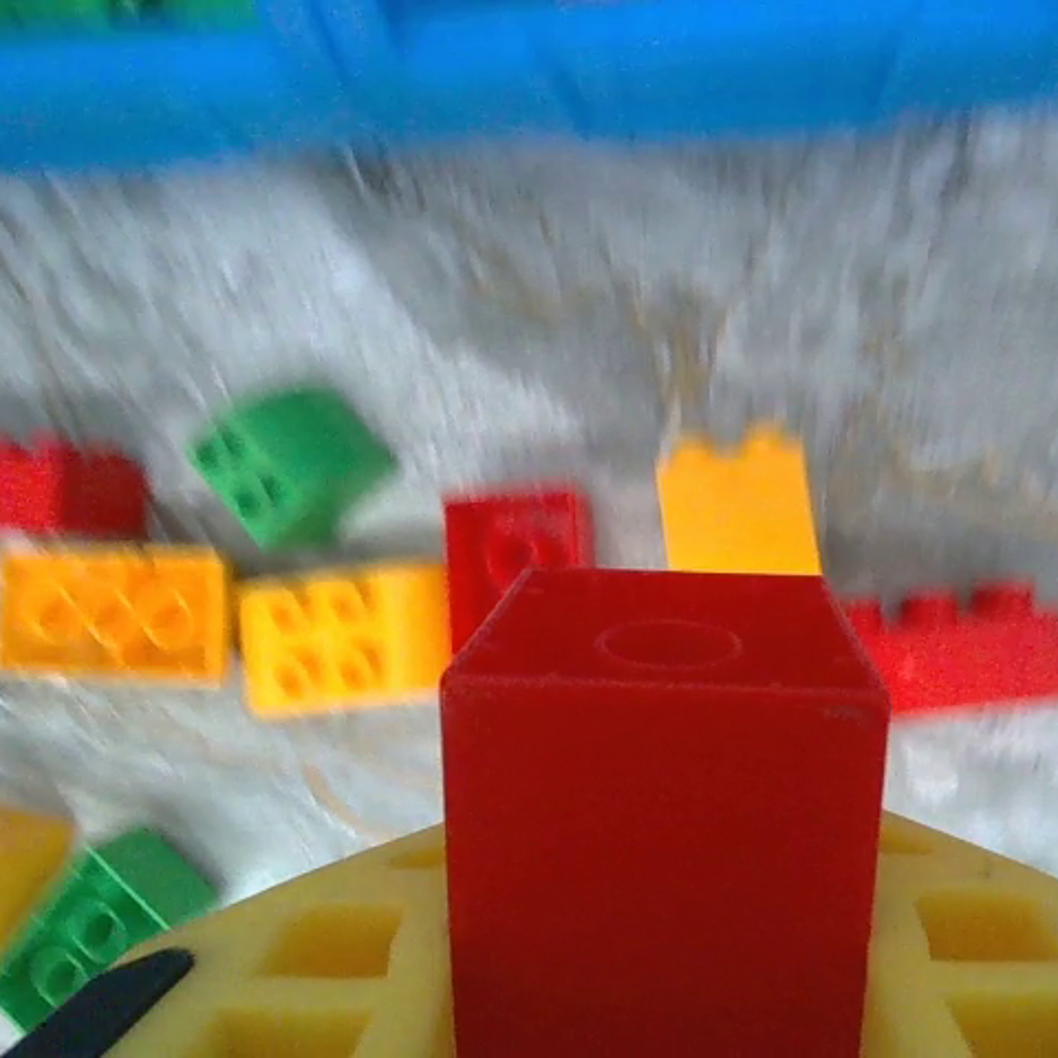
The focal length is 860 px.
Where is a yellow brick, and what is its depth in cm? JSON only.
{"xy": [333, 640], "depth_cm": 20.8}
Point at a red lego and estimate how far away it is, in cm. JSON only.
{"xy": [662, 737], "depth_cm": 5.8}
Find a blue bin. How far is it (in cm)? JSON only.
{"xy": [325, 76], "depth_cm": 17.6}
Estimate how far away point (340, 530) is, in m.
0.230
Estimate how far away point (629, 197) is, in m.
0.222
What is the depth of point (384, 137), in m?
0.204
